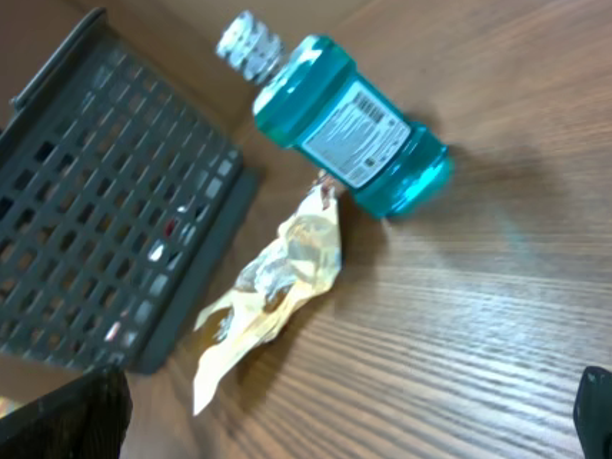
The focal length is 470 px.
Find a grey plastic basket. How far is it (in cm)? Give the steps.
Position in the image: (63, 252)
Endpoints: (0, 349), (183, 103)
Size in pixels = sqrt((183 - 0)^2 + (349 - 103)^2) = 307 px
Actual size ≈ 34.0 cm
Depth = focal length * actual size / size in pixels = 470 * 34.0 / 307 = 52.1 cm
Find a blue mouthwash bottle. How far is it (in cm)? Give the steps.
Position in the image: (326, 116)
Endpoints: (231, 24), (420, 200)
Size in pixels = sqrt((420 - 231)^2 + (200 - 24)^2) = 258 px
Actual size ≈ 17.6 cm
Depth = focal length * actual size / size in pixels = 470 * 17.6 / 258 = 32.1 cm
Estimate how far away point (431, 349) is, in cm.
26.3
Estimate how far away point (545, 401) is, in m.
0.201
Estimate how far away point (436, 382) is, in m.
0.249
